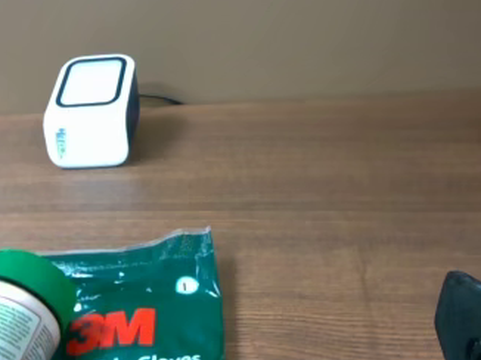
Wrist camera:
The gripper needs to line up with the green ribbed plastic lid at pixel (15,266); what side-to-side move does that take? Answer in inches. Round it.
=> 4 inches to the left.
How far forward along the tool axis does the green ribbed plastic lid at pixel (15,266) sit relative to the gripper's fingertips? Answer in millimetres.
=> 146 millimetres.
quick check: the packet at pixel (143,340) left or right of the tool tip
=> Left.
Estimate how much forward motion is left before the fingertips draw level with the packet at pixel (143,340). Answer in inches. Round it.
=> 5 inches.
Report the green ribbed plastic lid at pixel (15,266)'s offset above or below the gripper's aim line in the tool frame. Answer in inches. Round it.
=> 5 inches down.
